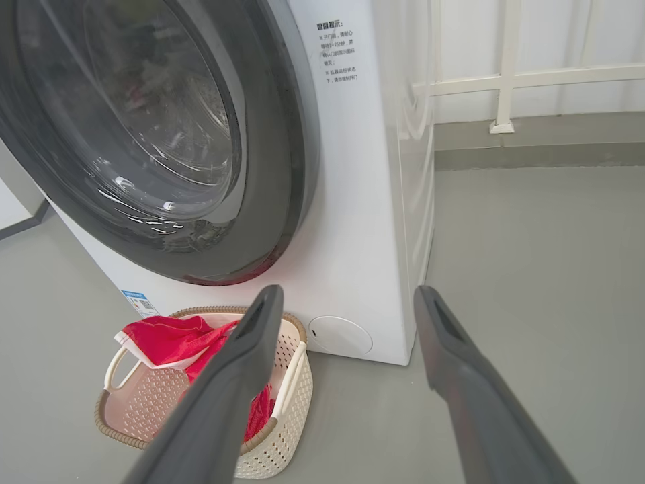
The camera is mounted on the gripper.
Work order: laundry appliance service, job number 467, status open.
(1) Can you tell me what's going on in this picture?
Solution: A gripper's two dark fingers reach toward a white front-loading washing machine on a grey floor, with a basket holding red fabric beside it and a white railing behind.
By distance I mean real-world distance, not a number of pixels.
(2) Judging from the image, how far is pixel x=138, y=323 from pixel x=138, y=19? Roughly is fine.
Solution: From pixel x=138, y=323 to pixel x=138, y=19 it is 16 inches.
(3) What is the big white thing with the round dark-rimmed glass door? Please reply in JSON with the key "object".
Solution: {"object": "front-loading washing machine"}
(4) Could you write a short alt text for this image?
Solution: Robot gripper in front of a white washing machine and a basket of red laundry.
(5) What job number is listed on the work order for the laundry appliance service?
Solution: The job number is 467.
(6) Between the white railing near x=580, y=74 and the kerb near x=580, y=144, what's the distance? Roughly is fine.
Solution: The white railing near x=580, y=74 and the kerb near x=580, y=144 are 7 inches apart.
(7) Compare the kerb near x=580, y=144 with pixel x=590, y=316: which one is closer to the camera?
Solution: Checking the kerb near x=580, y=144 against pixel x=590, y=316, the one with less depth is pixel x=590, y=316.
